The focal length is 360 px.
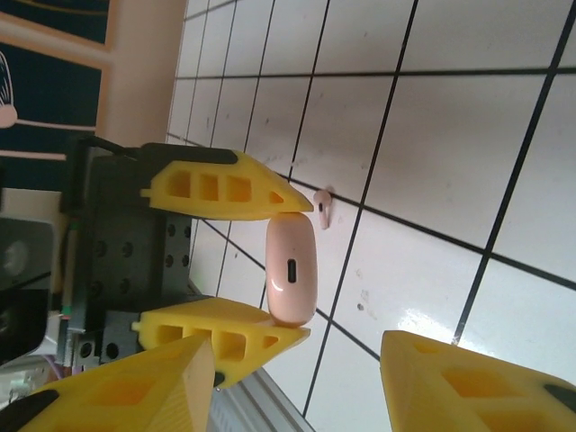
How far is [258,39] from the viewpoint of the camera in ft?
1.366

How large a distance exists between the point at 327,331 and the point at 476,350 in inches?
4.95

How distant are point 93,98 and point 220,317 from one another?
0.656 meters

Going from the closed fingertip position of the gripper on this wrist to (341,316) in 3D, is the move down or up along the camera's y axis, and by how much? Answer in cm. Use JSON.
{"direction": "down", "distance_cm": 4.4}

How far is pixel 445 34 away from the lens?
0.228 m

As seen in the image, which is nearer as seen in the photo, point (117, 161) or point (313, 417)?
point (117, 161)

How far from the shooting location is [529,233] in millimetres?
185

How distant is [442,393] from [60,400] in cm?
6.6

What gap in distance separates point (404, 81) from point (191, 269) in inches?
16.10

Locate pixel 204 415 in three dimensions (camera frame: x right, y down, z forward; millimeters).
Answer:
(-20, 47, 86)

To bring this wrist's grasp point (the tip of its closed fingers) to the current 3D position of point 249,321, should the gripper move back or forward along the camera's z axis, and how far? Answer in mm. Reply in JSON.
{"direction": "forward", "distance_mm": 46}

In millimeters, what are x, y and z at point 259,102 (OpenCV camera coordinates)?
(-32, -135, 408)

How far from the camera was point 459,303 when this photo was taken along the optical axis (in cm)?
21.3

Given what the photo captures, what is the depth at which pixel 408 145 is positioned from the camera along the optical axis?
24.7 cm

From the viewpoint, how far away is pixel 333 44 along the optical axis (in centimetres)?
31.2

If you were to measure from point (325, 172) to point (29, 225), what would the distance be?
0.239 metres

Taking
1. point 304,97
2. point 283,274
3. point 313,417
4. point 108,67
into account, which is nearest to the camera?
point 283,274

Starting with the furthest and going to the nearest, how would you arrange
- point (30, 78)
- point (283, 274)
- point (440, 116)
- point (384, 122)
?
point (30, 78) > point (384, 122) > point (440, 116) > point (283, 274)

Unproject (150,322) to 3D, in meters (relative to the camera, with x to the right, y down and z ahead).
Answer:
(-0.052, 0.039, 0.135)

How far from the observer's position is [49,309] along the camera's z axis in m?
0.115

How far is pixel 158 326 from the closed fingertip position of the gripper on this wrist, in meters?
0.067

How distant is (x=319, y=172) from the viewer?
319mm

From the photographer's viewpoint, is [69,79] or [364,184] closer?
[364,184]

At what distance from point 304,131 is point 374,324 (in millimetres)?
185

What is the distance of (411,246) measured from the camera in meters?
0.241

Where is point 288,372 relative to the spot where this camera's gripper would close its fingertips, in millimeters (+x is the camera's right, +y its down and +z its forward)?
(-1, 112, 248)

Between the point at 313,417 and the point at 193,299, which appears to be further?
the point at 313,417
